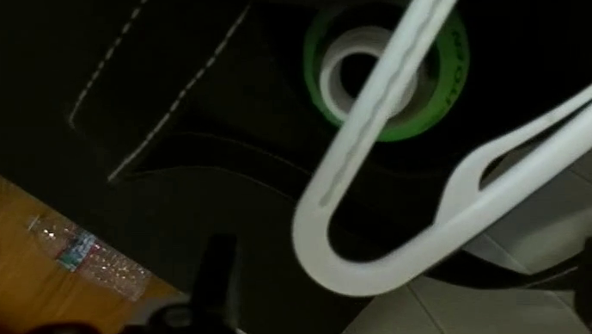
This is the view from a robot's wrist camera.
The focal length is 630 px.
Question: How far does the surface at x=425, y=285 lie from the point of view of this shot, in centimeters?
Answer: 57.0 cm

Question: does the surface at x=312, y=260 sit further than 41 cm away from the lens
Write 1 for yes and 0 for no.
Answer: 0

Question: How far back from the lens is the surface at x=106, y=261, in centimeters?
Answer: 93.9 cm

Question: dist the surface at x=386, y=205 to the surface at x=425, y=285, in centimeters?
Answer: 11.5 cm

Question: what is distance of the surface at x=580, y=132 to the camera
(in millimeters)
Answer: 206 mm

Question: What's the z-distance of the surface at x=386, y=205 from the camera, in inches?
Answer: 19.6 in

